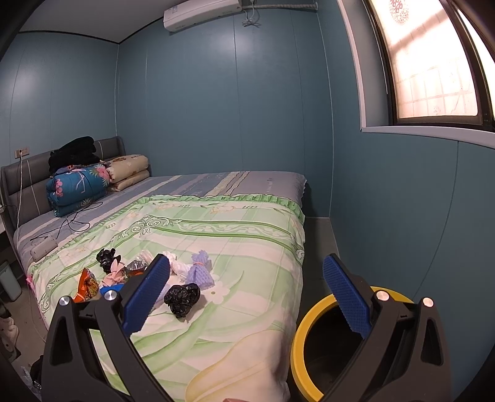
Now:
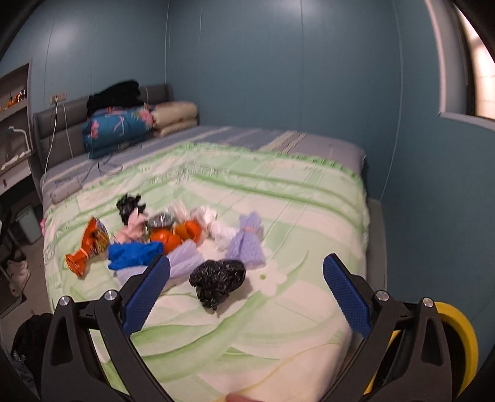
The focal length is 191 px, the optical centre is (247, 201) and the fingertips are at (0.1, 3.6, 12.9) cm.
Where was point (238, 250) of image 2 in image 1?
[193, 277]
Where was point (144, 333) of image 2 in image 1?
[140, 342]
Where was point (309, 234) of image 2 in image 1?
[244, 259]
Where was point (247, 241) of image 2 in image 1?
[199, 270]
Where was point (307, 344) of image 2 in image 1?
[251, 331]
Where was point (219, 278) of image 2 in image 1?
[182, 295]
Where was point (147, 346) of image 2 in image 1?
[143, 350]
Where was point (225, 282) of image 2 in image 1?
[187, 297]
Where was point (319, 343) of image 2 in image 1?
[260, 329]
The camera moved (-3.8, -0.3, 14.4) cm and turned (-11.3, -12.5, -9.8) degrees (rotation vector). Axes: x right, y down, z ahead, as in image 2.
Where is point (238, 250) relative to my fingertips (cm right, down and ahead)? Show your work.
Same point in image 1: (193, 277)
Lens distortion: too large to triangulate
Depth: about 30.7 cm
Right of the camera: about -1.4 cm
Down from the camera: about 8.1 cm
Offset = (right, down, depth) - fingertips = (-1.4, 8.1, 30.7) - (0.1, 3.6, 12.9) = (-1.5, 4.5, 17.8) cm
Between the fingers? no
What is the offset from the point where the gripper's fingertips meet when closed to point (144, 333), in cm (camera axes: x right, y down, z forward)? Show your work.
Same point in image 1: (140, 342)
Lens distortion: too large to triangulate
Depth: about 18.5 cm
Right of the camera: about -14.1 cm
Down from the camera: about 18.1 cm
Offset = (right, down, depth) - fingertips = (-14.1, 18.1, 18.5) - (0.1, 3.6, 12.9) = (-14.2, 14.5, 5.6) cm
Between the fingers? no
